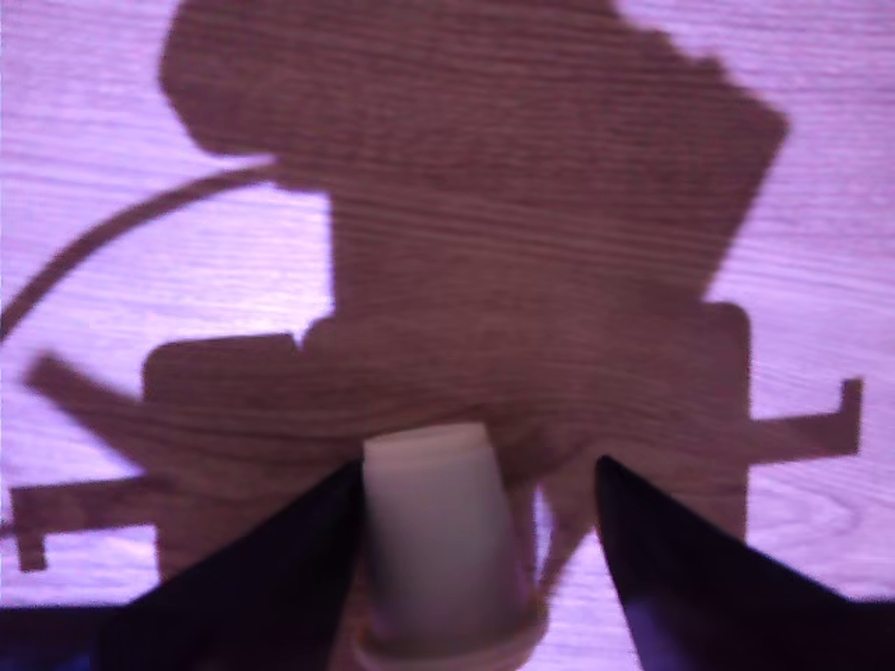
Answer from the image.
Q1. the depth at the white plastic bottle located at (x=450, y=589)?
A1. 107 mm.

